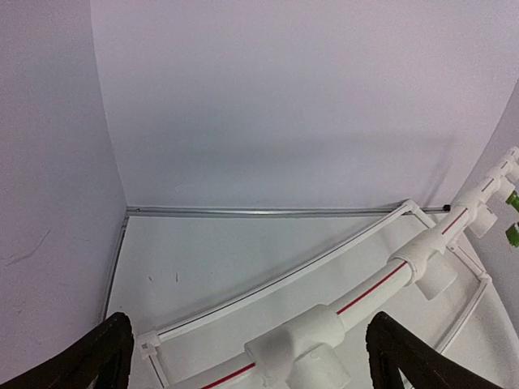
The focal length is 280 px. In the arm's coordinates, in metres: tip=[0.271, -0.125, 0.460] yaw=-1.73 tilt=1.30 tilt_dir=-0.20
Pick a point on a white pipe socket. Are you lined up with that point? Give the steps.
White pipe socket: at (287, 348)
Spot straight below the gripper: (235, 368)
Offset right in the picture ~ 0.031 m
Offset up in the picture ~ 0.011 m
Picture right, in the arm's axes = (cos(yaw), sin(yaw)) = (cos(-1.73), sin(-1.73)) = (-0.159, -0.987)
Picture up, in the arm's axes = (-sin(yaw), cos(yaw)) = (0.987, -0.159)
Move = offset right * picture right + offset up * picture up = 0.031 * (-0.159, -0.987) + 0.011 * (0.987, -0.159) = (0.006, -0.032) m
Target = tip + move = (0.271, -0.125) + (0.006, -0.032) = (0.277, -0.157) m
Distance to move = sqrt(0.006**2 + (-0.032)**2) = 0.033 m
Lined up (within 0.02 m)? 0.033 >= 0.02, so no
